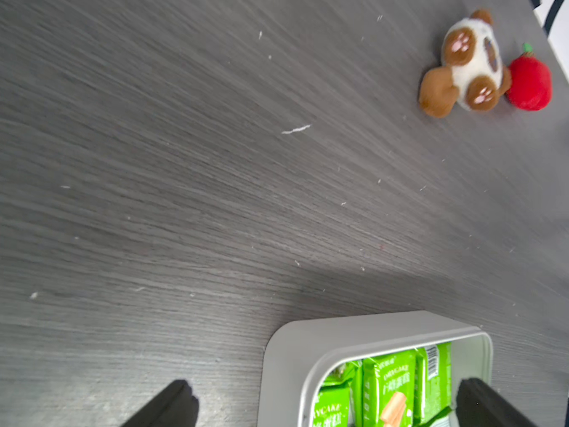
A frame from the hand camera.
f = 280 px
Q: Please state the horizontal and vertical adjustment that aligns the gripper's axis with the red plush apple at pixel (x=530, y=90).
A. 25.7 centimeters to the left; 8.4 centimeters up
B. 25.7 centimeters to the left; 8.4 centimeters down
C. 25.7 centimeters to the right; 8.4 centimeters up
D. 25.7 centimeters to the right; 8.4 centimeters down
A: C
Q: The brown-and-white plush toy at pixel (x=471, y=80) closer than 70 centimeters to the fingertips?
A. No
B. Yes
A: B
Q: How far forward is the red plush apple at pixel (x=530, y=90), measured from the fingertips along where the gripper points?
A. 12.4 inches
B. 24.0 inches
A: A
